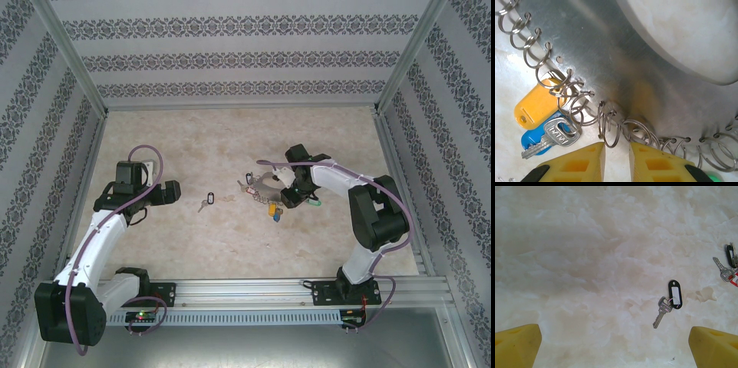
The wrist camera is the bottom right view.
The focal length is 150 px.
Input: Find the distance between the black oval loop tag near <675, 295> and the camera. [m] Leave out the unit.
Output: 0.252
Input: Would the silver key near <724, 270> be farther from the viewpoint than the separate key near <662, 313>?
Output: Yep.
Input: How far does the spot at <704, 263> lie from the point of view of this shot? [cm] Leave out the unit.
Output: 28.0
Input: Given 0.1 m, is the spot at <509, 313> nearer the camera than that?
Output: Nope.
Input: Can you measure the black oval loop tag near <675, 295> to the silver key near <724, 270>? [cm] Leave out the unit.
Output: 12.6
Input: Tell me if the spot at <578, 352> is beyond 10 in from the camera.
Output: Nope.
